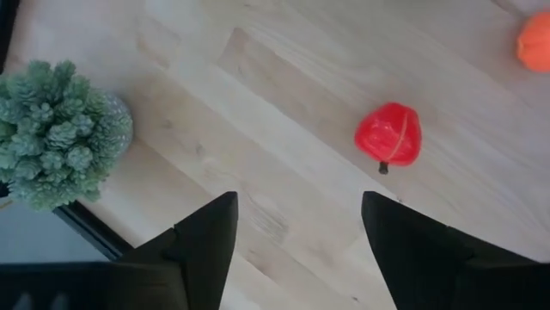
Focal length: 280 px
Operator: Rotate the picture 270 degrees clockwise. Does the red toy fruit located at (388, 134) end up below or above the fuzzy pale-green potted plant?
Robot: Above
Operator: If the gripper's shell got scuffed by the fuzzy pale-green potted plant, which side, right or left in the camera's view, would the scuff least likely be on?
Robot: Right
